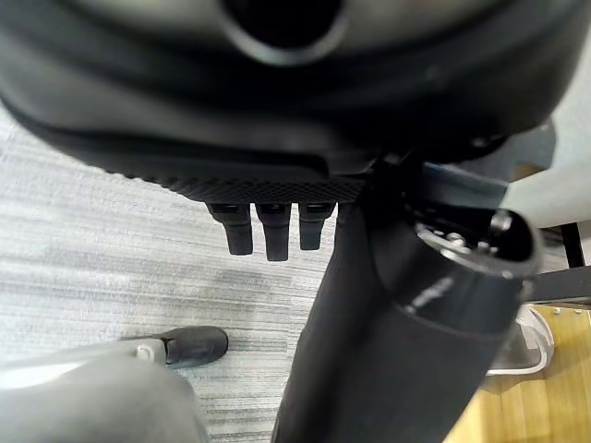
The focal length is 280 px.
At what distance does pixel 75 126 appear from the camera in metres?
0.050

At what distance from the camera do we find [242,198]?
0.278 feet

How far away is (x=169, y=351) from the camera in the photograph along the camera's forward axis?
42.5 centimetres

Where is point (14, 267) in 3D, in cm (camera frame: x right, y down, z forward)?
(-48.7, 5.5, 45.9)

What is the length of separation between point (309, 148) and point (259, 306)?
1.761 ft

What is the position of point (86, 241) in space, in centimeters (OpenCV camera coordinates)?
(-39.0, 1.4, 49.3)

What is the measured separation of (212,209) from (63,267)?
0.538 metres

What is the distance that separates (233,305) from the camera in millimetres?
543

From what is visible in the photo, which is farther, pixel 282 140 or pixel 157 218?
pixel 157 218

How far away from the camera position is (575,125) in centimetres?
47.6

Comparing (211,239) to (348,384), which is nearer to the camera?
(348,384)

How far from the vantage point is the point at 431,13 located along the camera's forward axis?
39 mm

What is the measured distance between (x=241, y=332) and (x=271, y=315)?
0.066 meters

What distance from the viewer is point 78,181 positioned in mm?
501

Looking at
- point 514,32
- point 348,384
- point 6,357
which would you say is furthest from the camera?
point 6,357

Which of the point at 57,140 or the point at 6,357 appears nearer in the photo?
the point at 57,140

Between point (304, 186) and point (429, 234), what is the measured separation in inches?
1.28

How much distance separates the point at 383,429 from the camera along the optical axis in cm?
6.0

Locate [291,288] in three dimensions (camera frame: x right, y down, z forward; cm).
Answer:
(-3.6, 11.4, 57.9)

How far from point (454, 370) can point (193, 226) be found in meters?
0.550

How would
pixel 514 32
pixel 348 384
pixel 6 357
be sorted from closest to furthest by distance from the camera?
1. pixel 514 32
2. pixel 348 384
3. pixel 6 357

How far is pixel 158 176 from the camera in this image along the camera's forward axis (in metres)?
0.064

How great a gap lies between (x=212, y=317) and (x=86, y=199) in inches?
12.18
